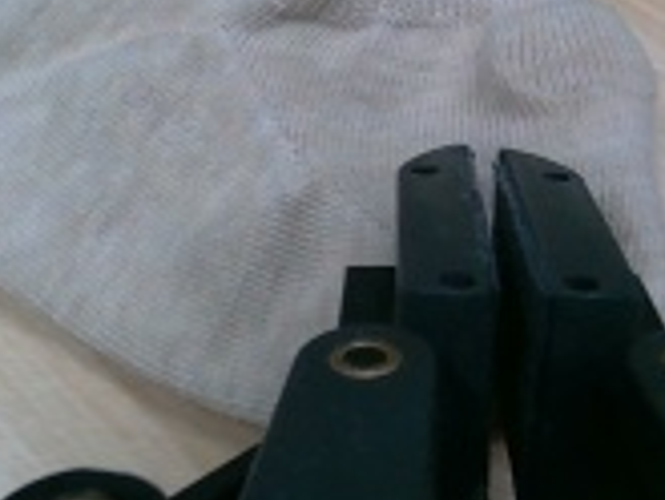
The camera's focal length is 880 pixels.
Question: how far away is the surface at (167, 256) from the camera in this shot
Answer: 9.7 cm

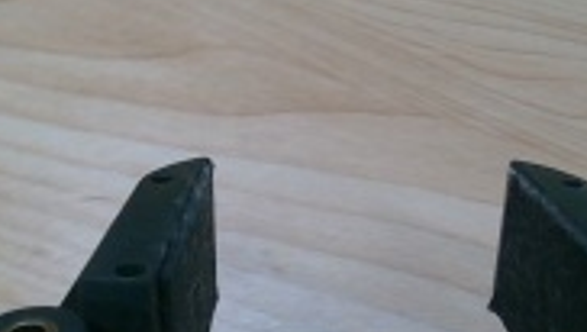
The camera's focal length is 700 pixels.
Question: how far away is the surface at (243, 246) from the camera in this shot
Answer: 14.0 cm

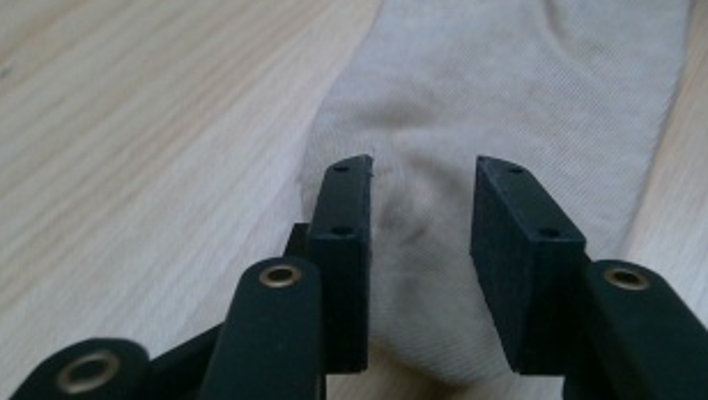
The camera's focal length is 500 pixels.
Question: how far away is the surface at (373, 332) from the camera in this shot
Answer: 9.6 cm

